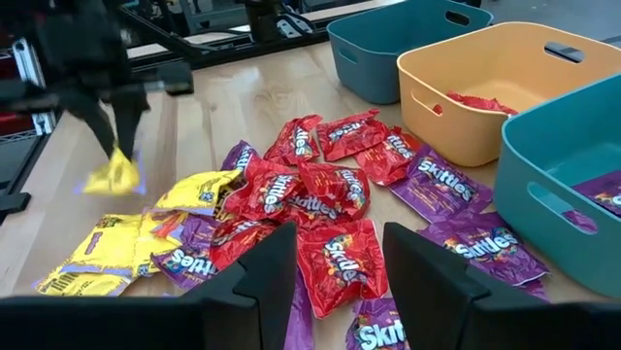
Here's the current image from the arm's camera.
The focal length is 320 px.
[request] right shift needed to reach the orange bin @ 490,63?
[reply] Yes
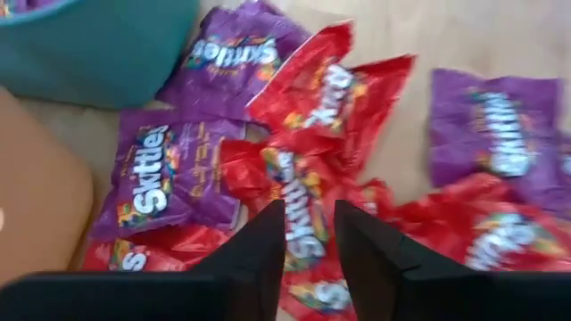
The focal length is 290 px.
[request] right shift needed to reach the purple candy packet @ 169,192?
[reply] No
